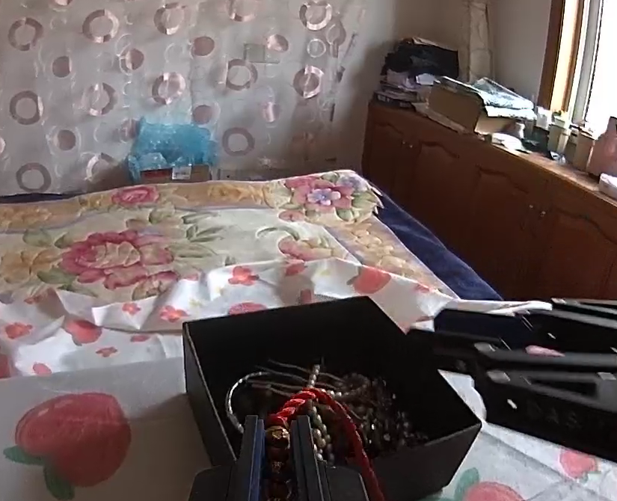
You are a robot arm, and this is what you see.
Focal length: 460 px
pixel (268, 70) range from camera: 1.99 m
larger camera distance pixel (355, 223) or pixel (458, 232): pixel (458, 232)
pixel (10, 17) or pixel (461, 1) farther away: pixel (461, 1)
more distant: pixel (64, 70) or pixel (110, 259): pixel (64, 70)
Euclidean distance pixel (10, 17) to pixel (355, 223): 1.60 m
